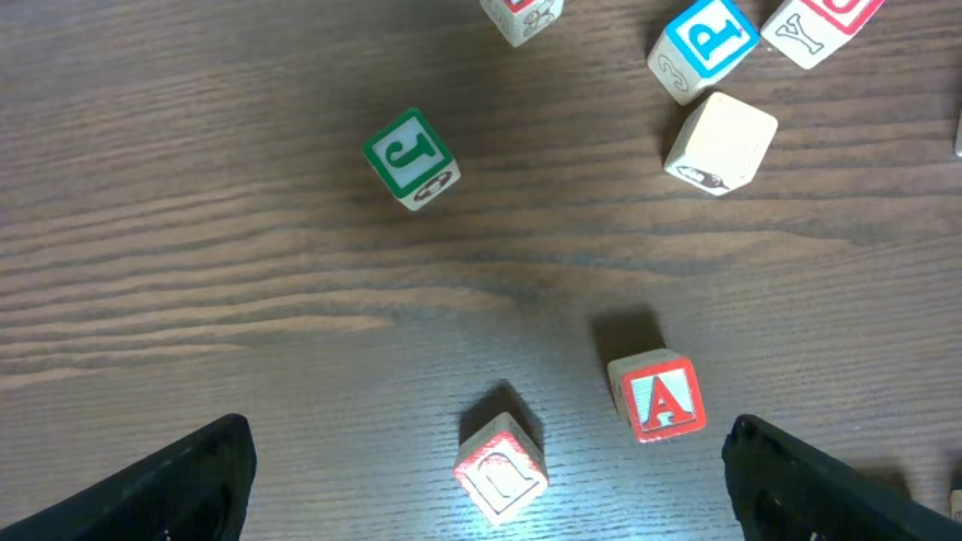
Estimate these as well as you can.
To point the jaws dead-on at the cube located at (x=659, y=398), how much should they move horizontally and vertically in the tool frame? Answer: right by 7.2 cm, down by 6.2 cm
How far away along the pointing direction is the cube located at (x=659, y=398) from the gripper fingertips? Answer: 8.5 cm
